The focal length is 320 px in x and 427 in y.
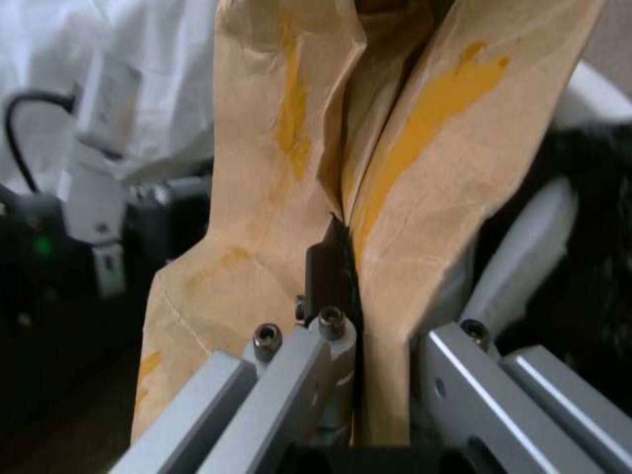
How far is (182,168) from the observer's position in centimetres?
38.2

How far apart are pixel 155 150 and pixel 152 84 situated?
0.050 meters

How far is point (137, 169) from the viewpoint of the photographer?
13.34 inches

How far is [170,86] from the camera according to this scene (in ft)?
1.084

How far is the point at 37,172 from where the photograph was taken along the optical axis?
31.2 cm

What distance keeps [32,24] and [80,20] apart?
0.036 meters

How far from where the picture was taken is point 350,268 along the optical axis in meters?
0.121

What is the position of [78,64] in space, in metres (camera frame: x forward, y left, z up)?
(0.297, 0.225, 0.120)

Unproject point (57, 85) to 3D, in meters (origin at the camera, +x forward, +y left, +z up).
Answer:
(0.296, 0.244, 0.105)

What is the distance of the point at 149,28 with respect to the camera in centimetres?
30.9

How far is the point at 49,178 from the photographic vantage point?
31.8 centimetres

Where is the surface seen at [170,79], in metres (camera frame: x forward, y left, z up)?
(0.329, 0.153, 0.121)

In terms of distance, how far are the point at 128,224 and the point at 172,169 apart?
199mm

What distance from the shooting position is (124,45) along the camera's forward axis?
12.02 inches

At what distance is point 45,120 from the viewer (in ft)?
0.987
